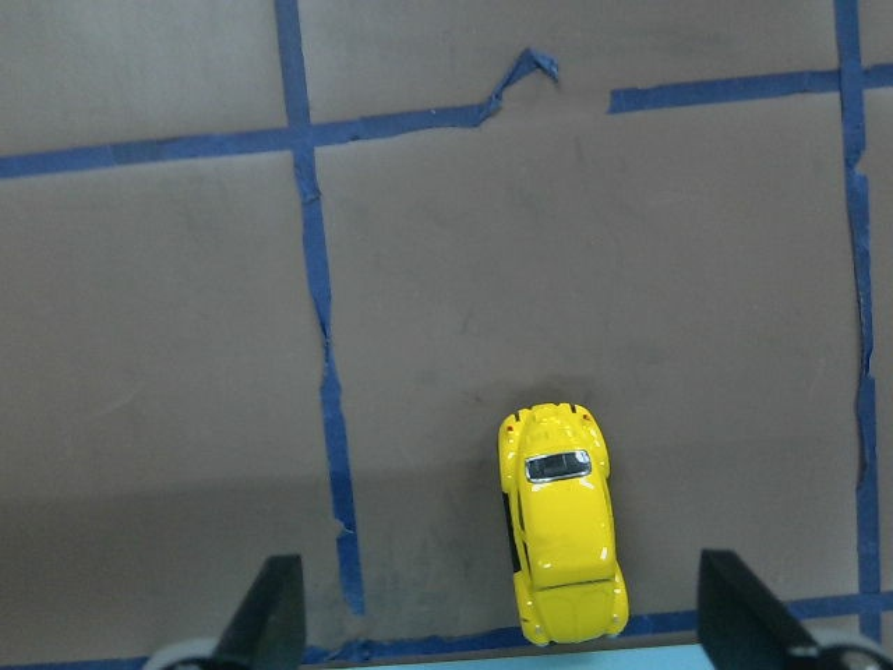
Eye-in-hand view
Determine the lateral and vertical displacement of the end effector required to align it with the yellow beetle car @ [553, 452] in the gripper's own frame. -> 0.030 m right, 0.001 m up
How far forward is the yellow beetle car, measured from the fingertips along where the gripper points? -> 0.104 m
